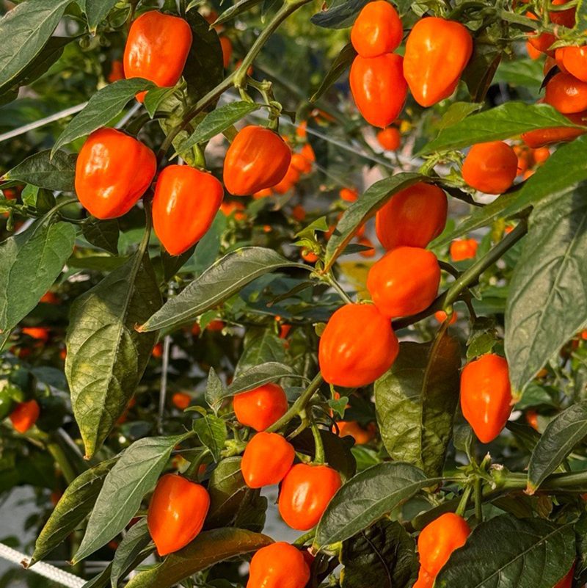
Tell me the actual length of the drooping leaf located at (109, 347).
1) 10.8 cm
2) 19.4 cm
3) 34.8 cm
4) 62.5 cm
1) 10.8 cm

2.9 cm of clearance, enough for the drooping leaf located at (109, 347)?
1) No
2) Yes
1) No

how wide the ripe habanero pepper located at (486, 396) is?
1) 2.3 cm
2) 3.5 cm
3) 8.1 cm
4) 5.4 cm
1) 2.3 cm

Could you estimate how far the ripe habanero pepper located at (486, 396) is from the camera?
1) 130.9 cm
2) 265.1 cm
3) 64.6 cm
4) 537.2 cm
3) 64.6 cm

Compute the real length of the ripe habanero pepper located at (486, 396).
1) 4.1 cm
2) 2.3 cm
1) 4.1 cm

